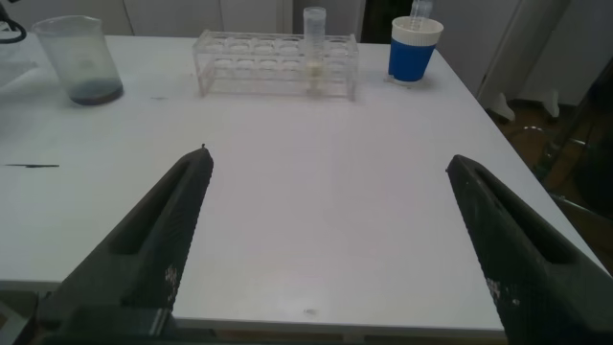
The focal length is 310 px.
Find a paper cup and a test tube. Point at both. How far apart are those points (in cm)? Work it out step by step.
Paper cup: at (414, 43), depth ≈ 47.1 cm
Test tube: at (316, 29), depth ≈ 43.3 cm
Difference in the image plane ≈ 15.0 cm
Depth difference = 47.1 - 43.3 = 3.8 cm
Straight-line distance = √(difference in the image plane² + depth difference²) = √(15.0² + 3.8²) = 15.5 cm
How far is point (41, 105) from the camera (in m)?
0.450
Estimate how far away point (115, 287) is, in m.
0.066
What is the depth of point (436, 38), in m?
0.474
